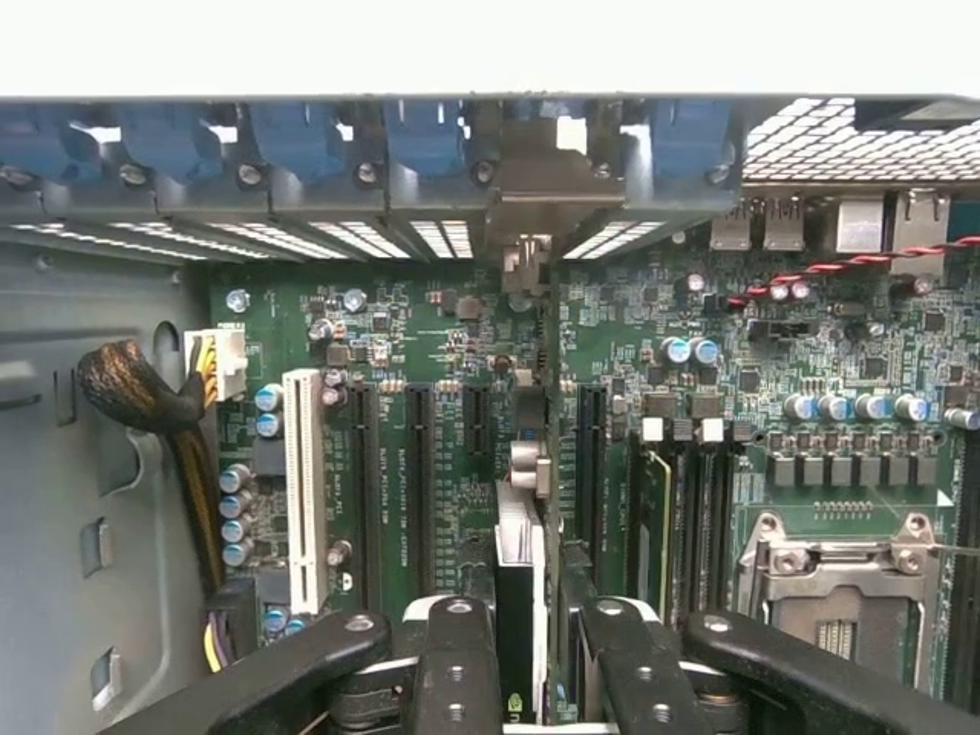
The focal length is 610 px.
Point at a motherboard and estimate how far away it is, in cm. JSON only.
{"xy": [757, 460], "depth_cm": 22.0}
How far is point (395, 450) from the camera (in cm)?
21.8
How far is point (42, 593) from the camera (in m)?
0.144
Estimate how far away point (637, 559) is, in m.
0.216
